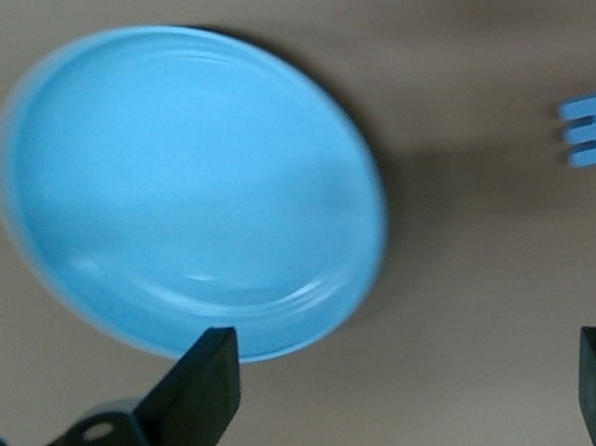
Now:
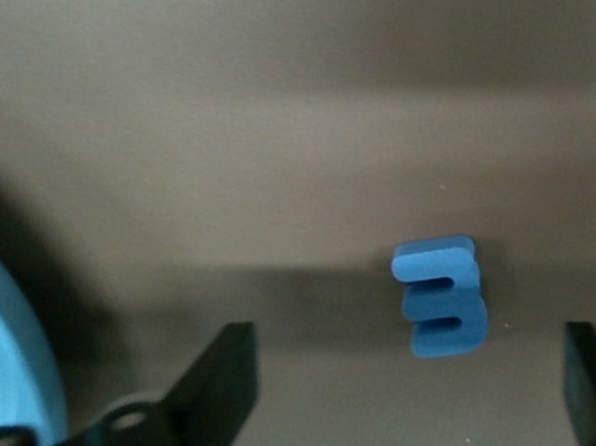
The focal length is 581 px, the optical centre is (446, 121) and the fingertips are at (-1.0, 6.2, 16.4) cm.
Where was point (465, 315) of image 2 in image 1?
out of view
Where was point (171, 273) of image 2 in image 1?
[428, 143]
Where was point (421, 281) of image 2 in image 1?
[576, 119]
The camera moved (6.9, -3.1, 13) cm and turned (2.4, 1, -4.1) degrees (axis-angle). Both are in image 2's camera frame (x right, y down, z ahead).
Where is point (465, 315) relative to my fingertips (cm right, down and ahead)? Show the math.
Match in image 1: out of view, so can't triangulate
Estimated depth ≈ 17.3 cm
Right of the camera = (x - centre x) × depth / focal length = (465 - 446) × 17.3 / 581 = 0.6 cm
Down from the camera = (y - centre y) × depth / focal length = (315 - 121) × 17.3 / 581 = 5.8 cm
From the fingertips = (right, down, depth) - fingertips = (0.6, 5.8, 17.3) - (-1.0, 6.2, 16.4) = (1.6, -0.4, 0.9) cm
Between the fingers? maybe
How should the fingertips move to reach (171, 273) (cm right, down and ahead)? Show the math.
Match in image 1: (428, 143)
Lens distortion: small
With the camera's turn undone = (428, 143) rotated by (-2.4, -1, 4.1) degrees = (415, 166)
Parallax in x = 415 - 171 = 244 px
Pixels from centre = 415 - 446 = -31 px
Depth = (focal length × move right - pixels from centre × move ahead) / parallax = (581 × 6.9 - (-31) × 13) / 244 = (4008.9 - (-403)) / 244 = 4411.9 / 244 = 18.1 cm
Right of the camera = (x - centre x) × depth / focal length = (171 - 446) × 18.1 / 581 = -8.6 cm
Down from the camera = (y - centre y) × depth / focal length = (273 - 121) × 18.1 / 581 = 4.7 cm
From the fingertips = (right, down, depth) - fingertips = (-8.6, 4.7, 18.1) - (-1.0, 6.2, 16.4) = (-7.6, -1.5, 1.7) cm
Between the fingers? no
